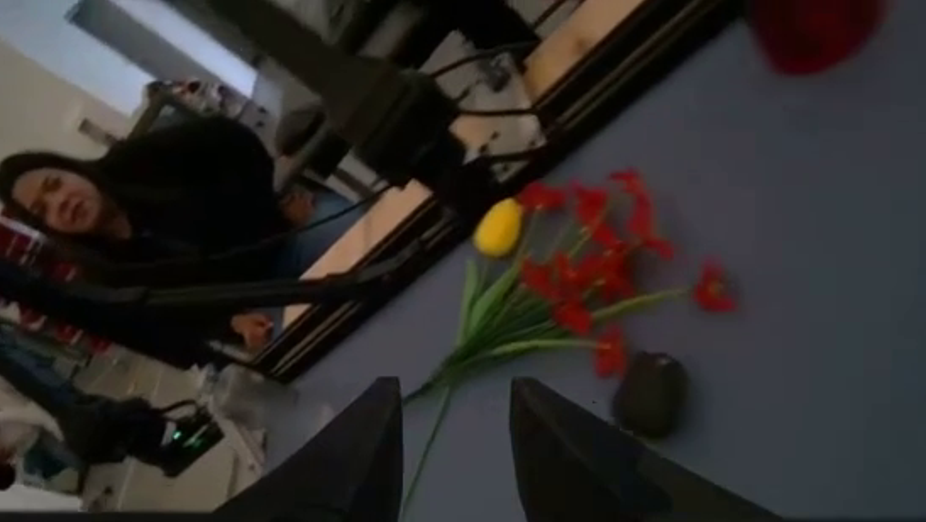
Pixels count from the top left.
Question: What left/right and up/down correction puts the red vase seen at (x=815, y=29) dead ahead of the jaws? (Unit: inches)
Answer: right by 8.4, up by 3.6

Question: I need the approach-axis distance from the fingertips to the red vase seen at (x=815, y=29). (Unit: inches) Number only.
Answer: 9.4

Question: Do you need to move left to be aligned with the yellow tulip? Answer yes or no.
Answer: no

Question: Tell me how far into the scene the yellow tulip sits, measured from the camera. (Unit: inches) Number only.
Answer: 17.4

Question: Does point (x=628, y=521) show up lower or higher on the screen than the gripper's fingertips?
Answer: lower

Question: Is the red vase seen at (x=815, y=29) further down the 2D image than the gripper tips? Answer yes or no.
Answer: no

